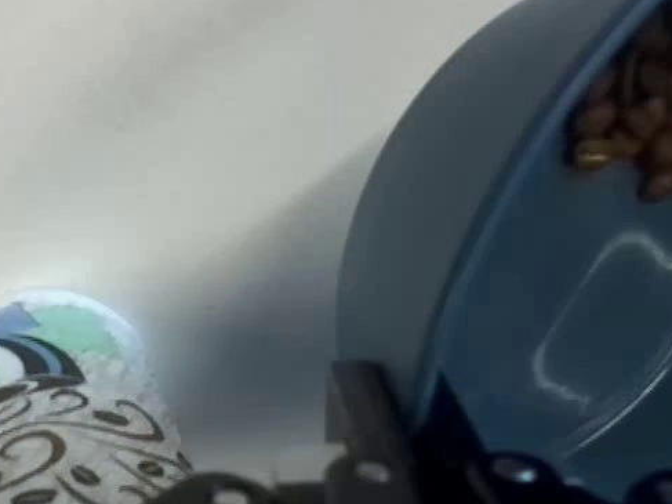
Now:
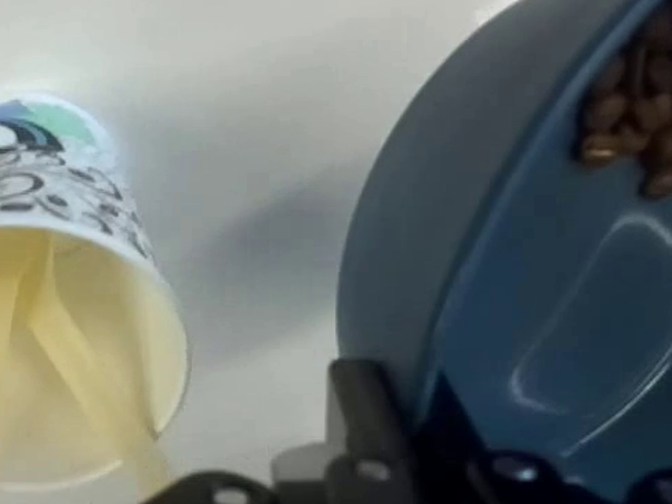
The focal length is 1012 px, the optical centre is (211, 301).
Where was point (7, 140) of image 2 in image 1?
[12, 374]
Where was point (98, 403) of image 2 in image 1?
out of view
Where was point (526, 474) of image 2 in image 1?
on the gripper
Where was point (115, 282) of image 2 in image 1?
out of view
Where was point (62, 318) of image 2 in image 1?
out of view
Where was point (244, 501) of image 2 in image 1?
on the gripper
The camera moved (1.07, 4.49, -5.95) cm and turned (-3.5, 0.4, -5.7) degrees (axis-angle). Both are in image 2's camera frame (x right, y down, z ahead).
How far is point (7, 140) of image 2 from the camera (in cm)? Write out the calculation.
In image 1: (12, 374)
Lens distortion: small
Corrected for the turn = (12, 374) rotated by (3.5, -0.4, 5.7) degrees = (2, 292)
Parallax in y = 292 − 140 = 152 px
Pixels from centre = 292 − 301 = -9 px
Depth = (focal length × move down − pixels from centre × move ahead) ÷ parallax = (1012 × 4.49 − (-9) × (-5.95)) ÷ 152 = (4543.88 − 53.55) ÷ 152 = 4490.33 ÷ 152 = 29.5 cm
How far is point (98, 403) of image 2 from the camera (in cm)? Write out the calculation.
In image 1: out of view, so can't triangulate
Depth by eye ≈ 28.9 cm
